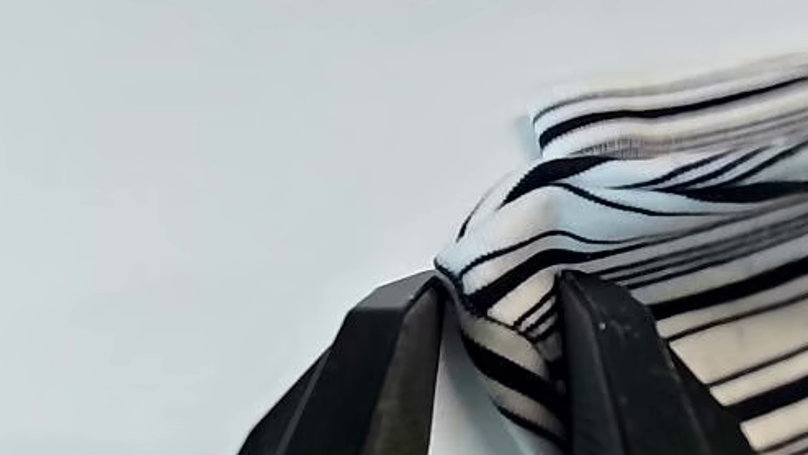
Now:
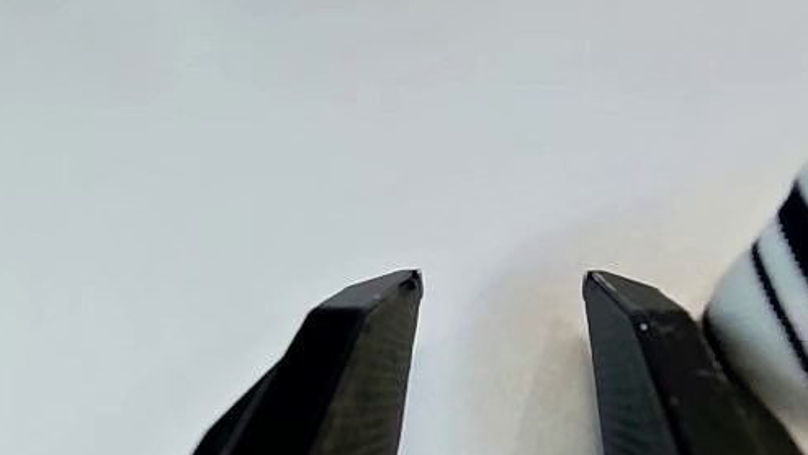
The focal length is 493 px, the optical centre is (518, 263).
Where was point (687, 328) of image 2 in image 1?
on the gripper
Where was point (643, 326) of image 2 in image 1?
on the gripper
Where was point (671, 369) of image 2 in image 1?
on the gripper
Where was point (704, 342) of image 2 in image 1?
on the gripper
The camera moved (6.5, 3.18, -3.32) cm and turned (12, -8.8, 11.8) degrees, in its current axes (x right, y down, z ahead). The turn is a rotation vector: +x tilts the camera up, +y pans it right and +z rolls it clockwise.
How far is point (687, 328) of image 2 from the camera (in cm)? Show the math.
Match in image 1: it moves with the camera, so can't triangulate
Depth ~ 6.9 cm
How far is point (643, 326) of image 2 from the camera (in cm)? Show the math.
Match in image 1: it moves with the camera, so can't triangulate
Depth ~ 7.0 cm
